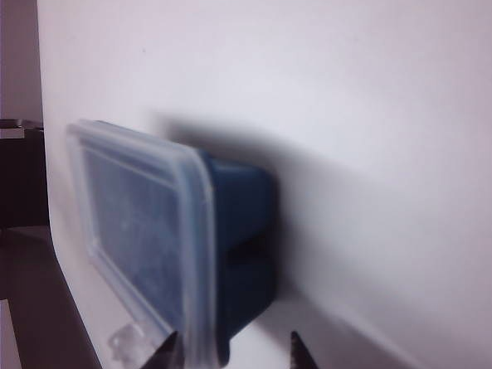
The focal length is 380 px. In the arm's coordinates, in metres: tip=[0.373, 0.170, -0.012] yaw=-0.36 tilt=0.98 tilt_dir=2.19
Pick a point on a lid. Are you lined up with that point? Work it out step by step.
Lid: pixel (144, 187)
Going straight down, the gripper lands at: (322, 308)
Gap right in the image ≈ -0.043 m
Gap up in the image ≈ 0.036 m
Image right, in the arm's axes = (cos(yaw), sin(yaw)) = (cos(-0.36), sin(-0.36)) = (0.936, -0.352)
Image up, in the arm's axes = (-sin(yaw), cos(yaw)) = (0.352, 0.936)
Move = gap right × image right + gap up × image up = -0.043 × (0.936, -0.352) + 0.036 × (0.352, 0.936) = (-0.028, 0.049) m
Target = tip + move = (0.373, 0.170) + (-0.028, 0.049) = (0.345, 0.219) m
Length of the move = √((-0.028)² + 0.049²) = 0.056 m
Lined up (within 0.02 m)? 0.056 ≥ 0.02, so no
